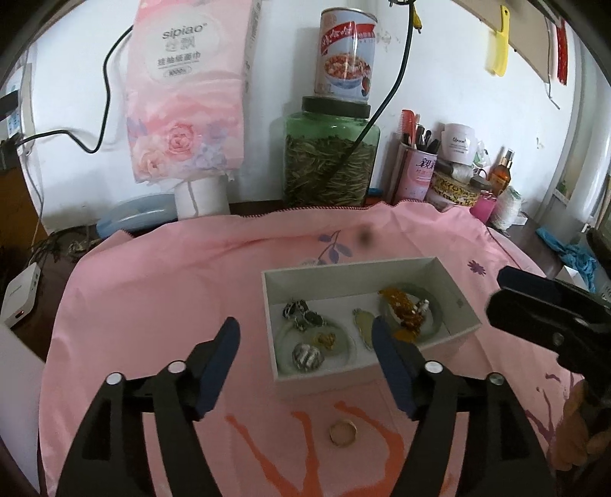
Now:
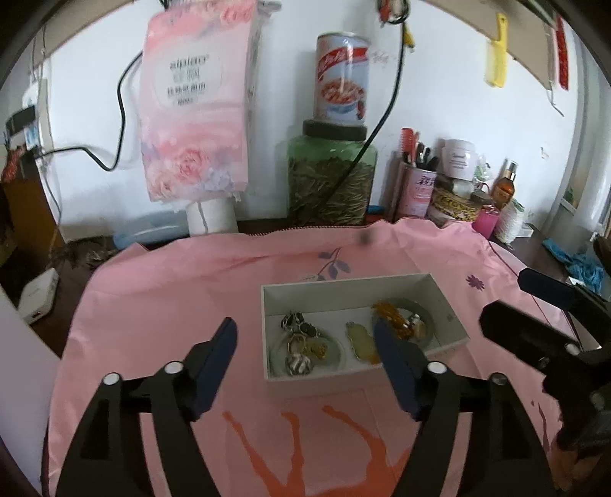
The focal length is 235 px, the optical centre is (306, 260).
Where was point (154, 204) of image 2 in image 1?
[140, 186]
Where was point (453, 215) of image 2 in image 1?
[453, 199]
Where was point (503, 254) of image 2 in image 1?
[502, 240]
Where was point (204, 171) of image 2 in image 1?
[196, 146]
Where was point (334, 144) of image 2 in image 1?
[336, 120]
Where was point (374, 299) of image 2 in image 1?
[380, 285]
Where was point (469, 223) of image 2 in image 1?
[467, 207]
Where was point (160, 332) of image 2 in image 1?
[149, 327]
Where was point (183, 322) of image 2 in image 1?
[174, 315]
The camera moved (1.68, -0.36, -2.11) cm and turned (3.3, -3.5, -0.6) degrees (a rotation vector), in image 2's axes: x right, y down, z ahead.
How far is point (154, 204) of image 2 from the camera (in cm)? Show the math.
Same point in image 1: (140, 186)
Lens distortion: too large to triangulate
Depth: about 34.8 cm
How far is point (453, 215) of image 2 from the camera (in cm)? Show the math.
Same point in image 1: (453, 199)
Lens distortion: too large to triangulate
Depth: about 33.7 cm
